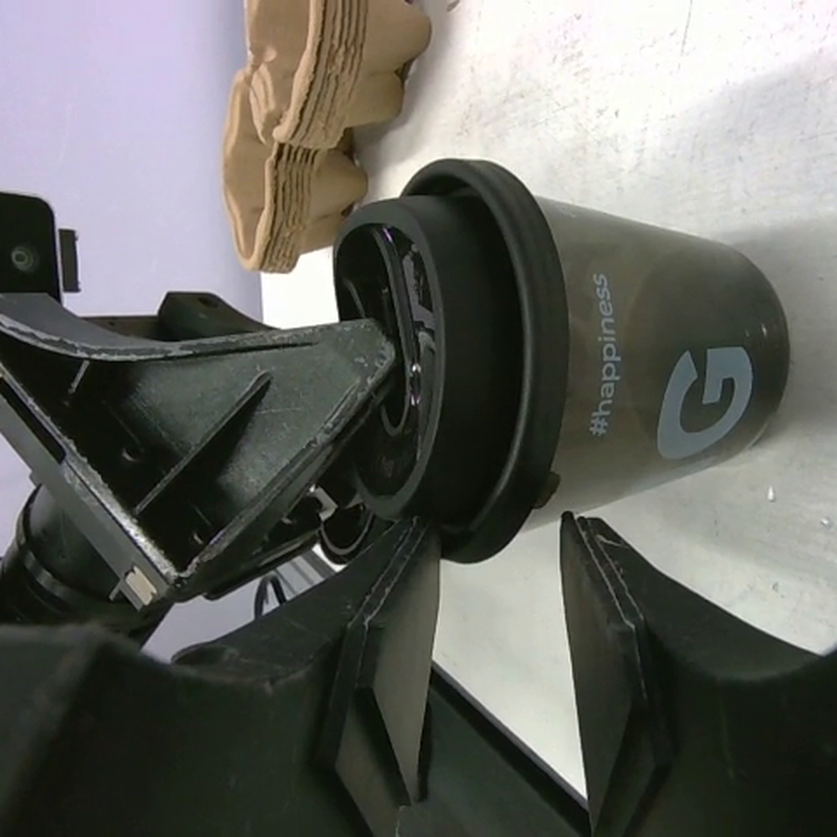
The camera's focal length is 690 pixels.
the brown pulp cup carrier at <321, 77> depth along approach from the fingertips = 23.9 cm
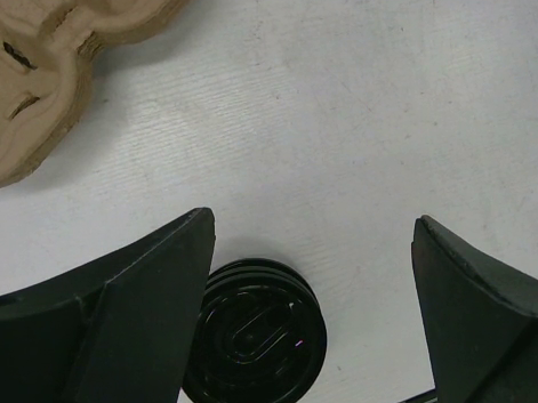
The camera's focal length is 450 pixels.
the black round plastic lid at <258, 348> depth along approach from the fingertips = 0.8 cm
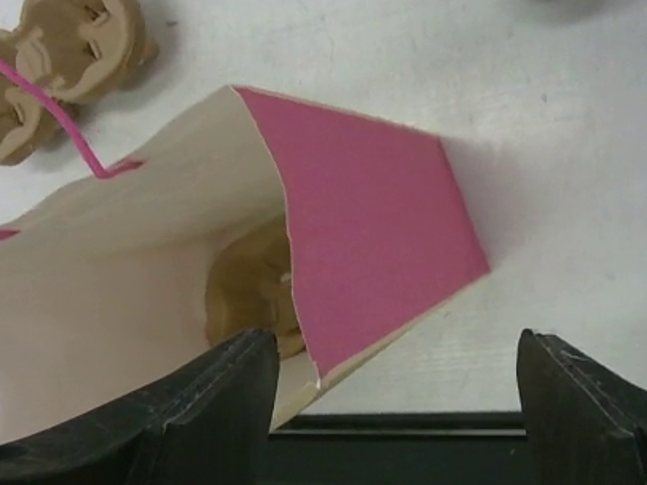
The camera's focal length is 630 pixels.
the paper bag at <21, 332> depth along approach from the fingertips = 9.7 cm
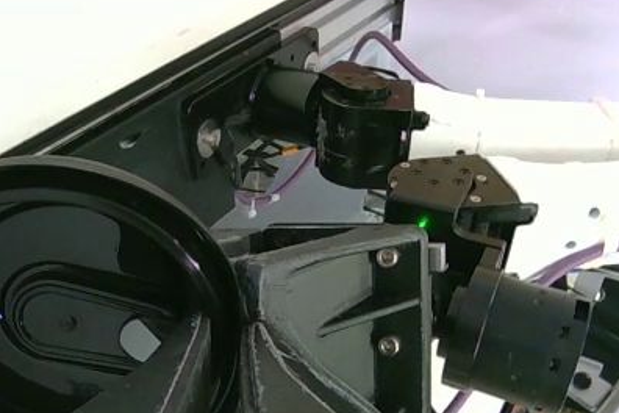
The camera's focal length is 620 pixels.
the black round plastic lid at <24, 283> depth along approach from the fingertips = 1.3 cm
